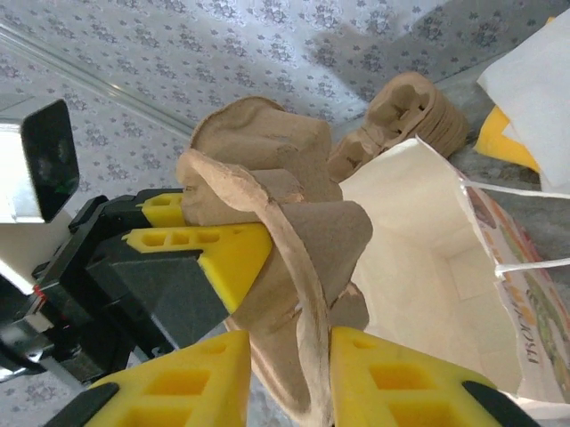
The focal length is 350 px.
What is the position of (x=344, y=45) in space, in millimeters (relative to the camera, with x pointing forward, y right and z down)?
(619, 104, -301)

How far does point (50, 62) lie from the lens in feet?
2.410

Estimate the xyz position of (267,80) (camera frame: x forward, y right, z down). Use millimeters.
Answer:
(734, -39, -283)

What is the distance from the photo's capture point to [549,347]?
0.797 ft

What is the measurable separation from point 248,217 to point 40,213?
0.083 meters

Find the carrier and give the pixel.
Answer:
(268, 160)

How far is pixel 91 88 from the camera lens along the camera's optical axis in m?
0.786

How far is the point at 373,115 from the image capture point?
545 mm

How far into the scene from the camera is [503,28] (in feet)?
1.774

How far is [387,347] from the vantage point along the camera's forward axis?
3.04 inches

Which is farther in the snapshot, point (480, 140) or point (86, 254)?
point (480, 140)

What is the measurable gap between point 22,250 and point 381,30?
1.978 ft

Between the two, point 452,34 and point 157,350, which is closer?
point 157,350

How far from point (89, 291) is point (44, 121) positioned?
0.232ft

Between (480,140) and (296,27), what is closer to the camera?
(480,140)

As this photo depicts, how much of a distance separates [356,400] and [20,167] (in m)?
0.134

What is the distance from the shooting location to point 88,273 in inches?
5.84

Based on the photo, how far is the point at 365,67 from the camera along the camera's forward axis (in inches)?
25.89
